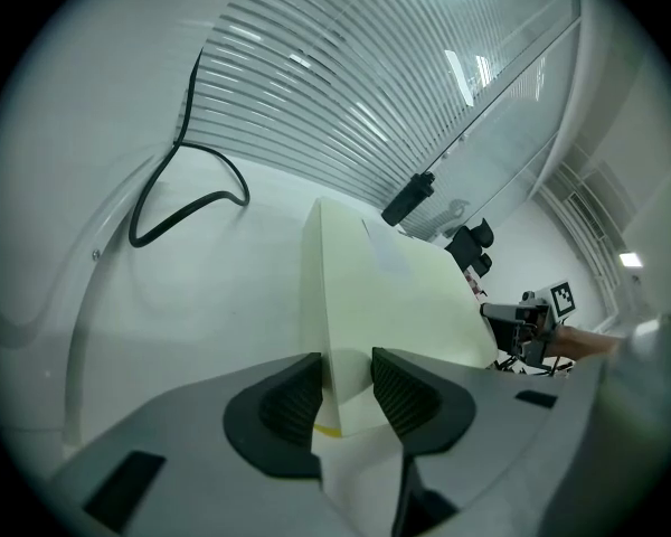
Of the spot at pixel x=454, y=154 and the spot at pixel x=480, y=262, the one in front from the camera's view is the spot at pixel x=454, y=154.
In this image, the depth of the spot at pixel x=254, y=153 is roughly 11.4 inches.
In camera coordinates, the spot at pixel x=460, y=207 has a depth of 37.6 inches.
